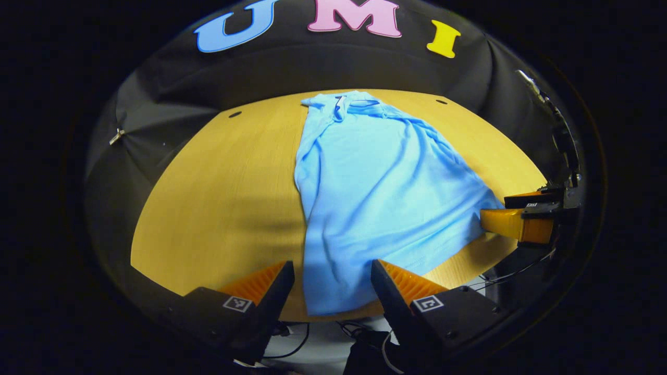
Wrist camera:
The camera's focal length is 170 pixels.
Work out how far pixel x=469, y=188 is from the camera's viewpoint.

19 cm

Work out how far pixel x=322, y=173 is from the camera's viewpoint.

23 cm

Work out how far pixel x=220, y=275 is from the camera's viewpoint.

13 cm

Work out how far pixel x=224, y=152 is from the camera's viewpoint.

30 cm

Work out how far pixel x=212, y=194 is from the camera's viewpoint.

22 cm

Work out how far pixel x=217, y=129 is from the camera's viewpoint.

40 cm

